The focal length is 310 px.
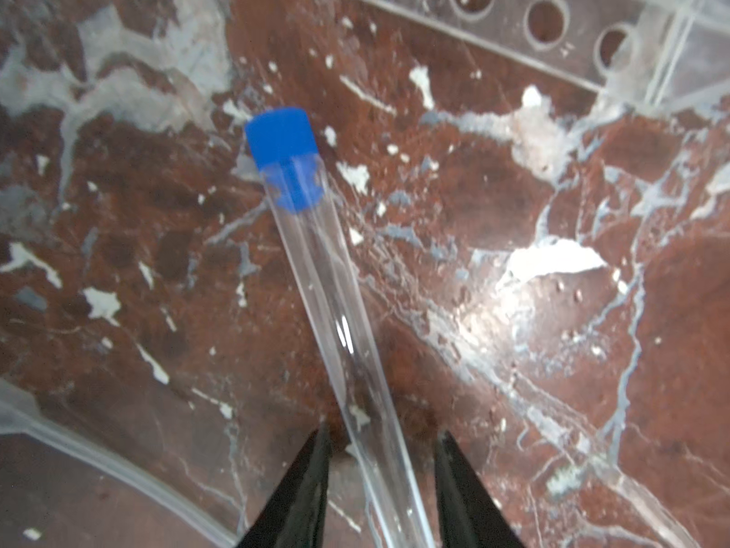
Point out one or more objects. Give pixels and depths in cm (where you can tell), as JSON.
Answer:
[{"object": "blue cap", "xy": [284, 142], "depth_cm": 7.3}, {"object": "thin clear rod", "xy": [86, 448]}]

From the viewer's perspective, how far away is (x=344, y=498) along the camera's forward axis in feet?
0.34

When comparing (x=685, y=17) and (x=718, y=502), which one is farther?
(x=718, y=502)

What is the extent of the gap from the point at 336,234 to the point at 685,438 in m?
0.13

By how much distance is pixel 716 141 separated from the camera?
79mm

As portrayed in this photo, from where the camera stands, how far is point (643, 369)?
0.298 ft

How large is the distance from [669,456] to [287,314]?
131 millimetres

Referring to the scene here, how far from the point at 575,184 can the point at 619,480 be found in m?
0.09

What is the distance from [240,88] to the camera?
8.3cm

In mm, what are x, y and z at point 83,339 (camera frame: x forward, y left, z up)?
(97, 84, -18)

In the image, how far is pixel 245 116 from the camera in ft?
0.28

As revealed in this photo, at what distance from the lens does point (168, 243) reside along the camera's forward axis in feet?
0.30

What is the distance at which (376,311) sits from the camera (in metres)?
0.09

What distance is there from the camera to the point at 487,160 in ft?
0.27

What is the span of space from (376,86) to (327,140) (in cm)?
1.8

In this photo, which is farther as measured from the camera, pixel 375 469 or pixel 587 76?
pixel 375 469

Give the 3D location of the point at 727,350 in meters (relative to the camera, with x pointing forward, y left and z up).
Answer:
(0.089, -0.112, -0.022)
